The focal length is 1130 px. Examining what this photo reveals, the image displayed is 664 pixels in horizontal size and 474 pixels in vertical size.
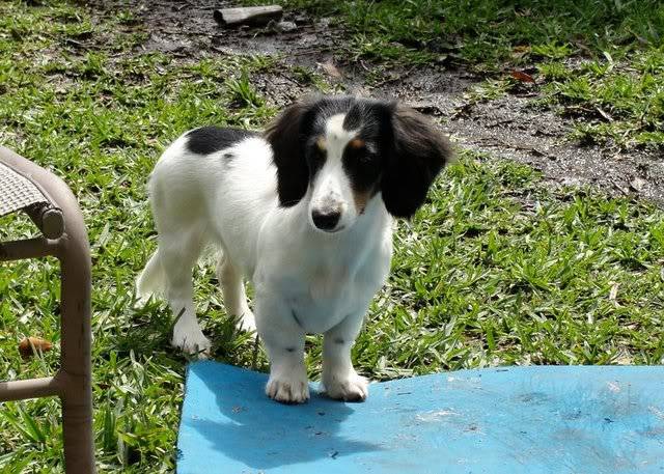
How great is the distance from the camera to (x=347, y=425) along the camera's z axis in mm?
3783

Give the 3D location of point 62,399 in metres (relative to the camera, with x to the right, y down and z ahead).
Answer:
(-0.67, 0.41, 2.82)

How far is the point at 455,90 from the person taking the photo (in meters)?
7.27

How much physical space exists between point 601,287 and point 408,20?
11.5 ft

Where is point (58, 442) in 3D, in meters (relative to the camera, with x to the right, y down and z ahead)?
(-0.87, 0.65, 3.57)

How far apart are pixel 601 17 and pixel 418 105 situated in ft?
6.20

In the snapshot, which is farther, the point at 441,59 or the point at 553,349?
the point at 441,59

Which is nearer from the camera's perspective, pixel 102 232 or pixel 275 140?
pixel 275 140

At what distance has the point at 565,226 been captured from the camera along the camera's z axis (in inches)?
225

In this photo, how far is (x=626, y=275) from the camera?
5.25 m

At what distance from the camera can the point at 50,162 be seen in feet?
19.4

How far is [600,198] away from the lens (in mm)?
5996

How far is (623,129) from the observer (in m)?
6.66

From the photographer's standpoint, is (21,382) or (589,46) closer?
(21,382)

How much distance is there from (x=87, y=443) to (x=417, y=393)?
147cm

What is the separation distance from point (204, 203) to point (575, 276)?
180 centimetres

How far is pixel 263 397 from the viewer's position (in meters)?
3.96

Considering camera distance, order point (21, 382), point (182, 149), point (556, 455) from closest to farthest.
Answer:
point (21, 382)
point (556, 455)
point (182, 149)

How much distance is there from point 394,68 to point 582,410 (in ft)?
13.4

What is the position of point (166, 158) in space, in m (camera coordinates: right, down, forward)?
(-0.66, -0.32, 4.52)

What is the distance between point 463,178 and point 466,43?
2.04m

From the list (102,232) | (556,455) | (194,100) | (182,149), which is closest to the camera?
(556,455)

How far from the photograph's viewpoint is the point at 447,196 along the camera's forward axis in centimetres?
591
